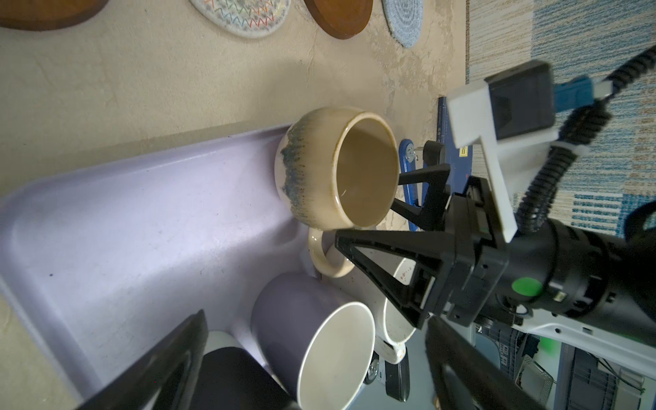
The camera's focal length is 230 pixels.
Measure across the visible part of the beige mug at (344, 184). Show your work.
Real size ≈ 9.8 cm
Edges: (291, 211), (397, 158)
Size in pixels = √((397 − 291)² + (211 − 158)²) = 119 px
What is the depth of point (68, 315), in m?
0.140
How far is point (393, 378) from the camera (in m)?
0.313
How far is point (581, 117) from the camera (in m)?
0.117
